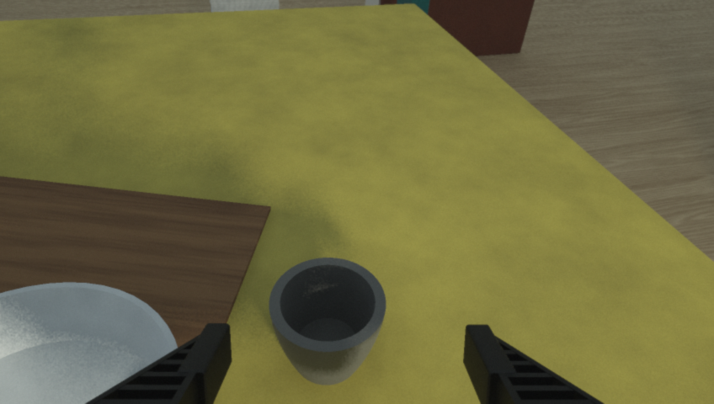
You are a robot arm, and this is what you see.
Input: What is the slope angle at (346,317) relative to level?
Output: Around 74°
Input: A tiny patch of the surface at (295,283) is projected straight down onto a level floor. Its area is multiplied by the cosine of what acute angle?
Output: Around 85°
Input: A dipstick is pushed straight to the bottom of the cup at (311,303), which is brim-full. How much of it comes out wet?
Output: Around 1 in
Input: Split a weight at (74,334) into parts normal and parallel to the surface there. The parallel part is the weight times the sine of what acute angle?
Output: Around 61°
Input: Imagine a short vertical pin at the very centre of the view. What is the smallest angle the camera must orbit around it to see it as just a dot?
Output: Around 50°
